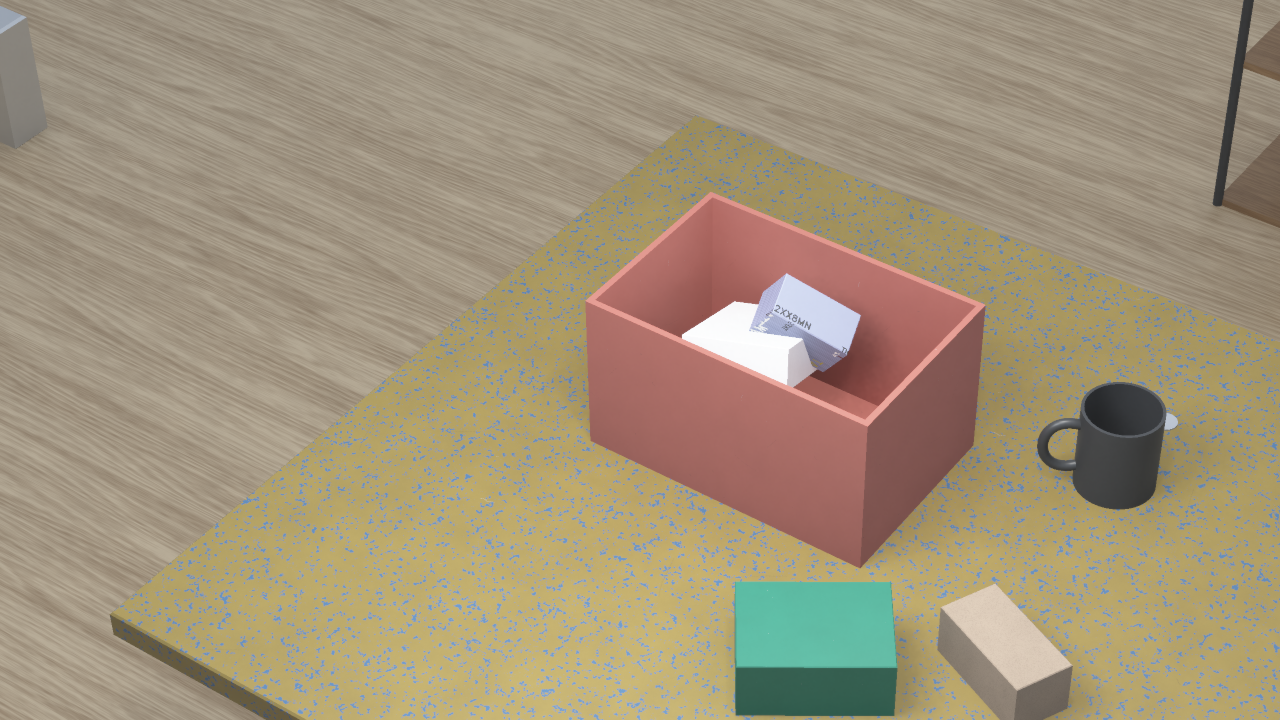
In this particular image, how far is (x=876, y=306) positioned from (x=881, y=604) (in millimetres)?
332

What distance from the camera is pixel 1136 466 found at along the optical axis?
2.433m

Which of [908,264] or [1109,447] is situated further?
[908,264]

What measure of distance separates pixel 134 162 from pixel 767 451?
6.195 feet

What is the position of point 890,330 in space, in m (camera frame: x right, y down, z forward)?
(0.233, -0.027, 2.508)

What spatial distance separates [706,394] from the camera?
2.408 metres

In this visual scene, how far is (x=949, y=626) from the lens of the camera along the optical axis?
229.7 centimetres

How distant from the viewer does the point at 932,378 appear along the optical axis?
238.5cm

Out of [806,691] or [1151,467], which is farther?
[1151,467]

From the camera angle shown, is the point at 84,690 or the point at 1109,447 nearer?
the point at 1109,447

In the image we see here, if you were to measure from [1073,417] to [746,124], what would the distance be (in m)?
1.596

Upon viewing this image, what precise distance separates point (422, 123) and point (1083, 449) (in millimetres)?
1859

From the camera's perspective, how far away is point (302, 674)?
2.324m

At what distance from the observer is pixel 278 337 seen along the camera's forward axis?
3.715 m

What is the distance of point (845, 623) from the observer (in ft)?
7.470

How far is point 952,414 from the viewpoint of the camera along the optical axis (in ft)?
8.069

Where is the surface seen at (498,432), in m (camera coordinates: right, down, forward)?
(-0.134, 0.069, 2.559)
